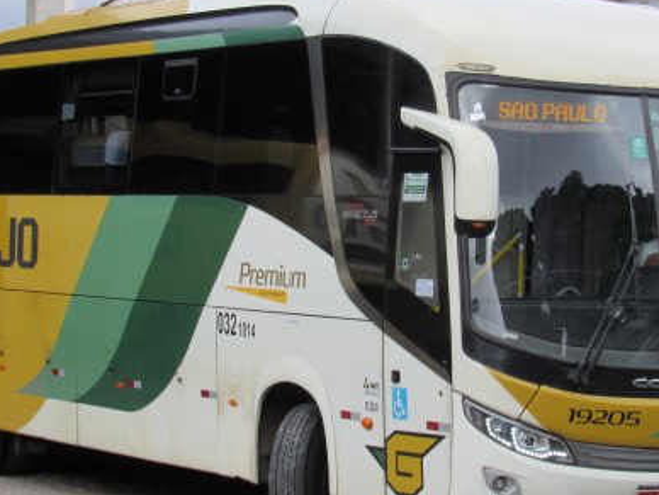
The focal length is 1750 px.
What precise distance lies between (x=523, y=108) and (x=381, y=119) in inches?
35.9

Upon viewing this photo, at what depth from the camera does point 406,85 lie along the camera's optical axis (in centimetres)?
986

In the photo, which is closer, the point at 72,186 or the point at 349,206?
the point at 349,206

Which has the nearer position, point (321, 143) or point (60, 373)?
point (321, 143)

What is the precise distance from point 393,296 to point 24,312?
4.95 metres

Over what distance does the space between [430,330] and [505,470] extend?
887 millimetres

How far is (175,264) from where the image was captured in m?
12.0

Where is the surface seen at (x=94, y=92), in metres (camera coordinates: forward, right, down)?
(13.24, -1.78, -1.17)

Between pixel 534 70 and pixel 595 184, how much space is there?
72cm

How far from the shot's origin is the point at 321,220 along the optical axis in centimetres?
1052

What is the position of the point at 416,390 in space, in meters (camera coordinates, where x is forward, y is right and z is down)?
(9.68, 0.48, 0.79)

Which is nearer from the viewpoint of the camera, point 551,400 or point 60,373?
point 551,400

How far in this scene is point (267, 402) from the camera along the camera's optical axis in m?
11.2

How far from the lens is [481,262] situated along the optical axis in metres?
9.41

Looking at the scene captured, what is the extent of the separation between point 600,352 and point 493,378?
1.93 ft

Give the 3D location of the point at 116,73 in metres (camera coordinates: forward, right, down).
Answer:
(12.95, -1.57, -1.28)

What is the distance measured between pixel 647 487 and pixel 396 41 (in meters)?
2.86

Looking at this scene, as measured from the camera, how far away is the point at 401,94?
32.5 feet

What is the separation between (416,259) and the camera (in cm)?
975

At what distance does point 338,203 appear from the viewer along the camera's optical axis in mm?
10373

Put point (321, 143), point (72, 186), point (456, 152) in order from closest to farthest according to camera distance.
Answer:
point (456, 152) → point (321, 143) → point (72, 186)

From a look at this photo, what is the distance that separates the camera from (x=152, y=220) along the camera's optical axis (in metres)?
12.3

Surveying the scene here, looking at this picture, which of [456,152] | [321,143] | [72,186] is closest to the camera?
[456,152]
